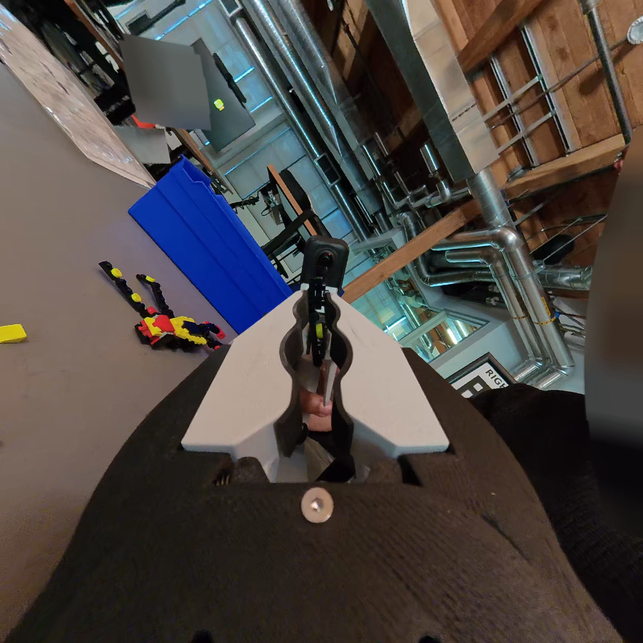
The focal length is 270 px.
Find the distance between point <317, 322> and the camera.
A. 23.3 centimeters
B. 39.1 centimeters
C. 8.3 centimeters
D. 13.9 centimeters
D. 13.9 centimeters
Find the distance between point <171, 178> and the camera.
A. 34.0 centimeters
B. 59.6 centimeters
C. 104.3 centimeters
A. 34.0 centimeters
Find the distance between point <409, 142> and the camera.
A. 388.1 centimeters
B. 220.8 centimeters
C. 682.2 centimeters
A. 388.1 centimeters
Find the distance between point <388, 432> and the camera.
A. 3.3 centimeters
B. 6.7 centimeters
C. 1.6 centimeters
B. 6.7 centimeters
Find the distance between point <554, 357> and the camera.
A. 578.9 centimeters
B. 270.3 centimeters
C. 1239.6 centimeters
B. 270.3 centimeters
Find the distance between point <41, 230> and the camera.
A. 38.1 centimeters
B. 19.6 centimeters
B. 19.6 centimeters
